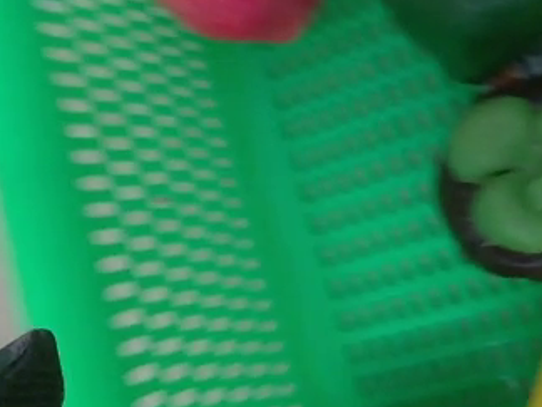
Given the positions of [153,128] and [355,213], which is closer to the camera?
[153,128]

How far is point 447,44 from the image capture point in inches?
6.94

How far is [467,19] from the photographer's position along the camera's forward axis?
168 millimetres

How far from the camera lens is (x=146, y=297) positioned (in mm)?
182

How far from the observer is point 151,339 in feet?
0.590

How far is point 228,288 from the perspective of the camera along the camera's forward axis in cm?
20.9

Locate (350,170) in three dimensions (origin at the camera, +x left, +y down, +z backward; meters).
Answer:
(-0.028, -0.012, -0.229)

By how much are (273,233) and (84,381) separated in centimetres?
9.0

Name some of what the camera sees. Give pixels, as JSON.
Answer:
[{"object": "green mesh basket", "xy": [164, 252]}]

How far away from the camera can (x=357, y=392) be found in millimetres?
233

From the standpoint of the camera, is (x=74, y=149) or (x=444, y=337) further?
(x=444, y=337)

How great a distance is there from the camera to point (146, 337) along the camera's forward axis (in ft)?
0.587

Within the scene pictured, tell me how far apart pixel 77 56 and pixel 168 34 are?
41 millimetres

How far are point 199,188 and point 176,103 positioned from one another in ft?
0.093

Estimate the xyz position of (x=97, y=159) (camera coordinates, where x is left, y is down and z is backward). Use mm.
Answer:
(46, -12, -180)

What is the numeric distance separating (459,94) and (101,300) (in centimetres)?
12.9

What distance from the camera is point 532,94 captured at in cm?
16.0

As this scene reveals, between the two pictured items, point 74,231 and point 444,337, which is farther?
point 444,337
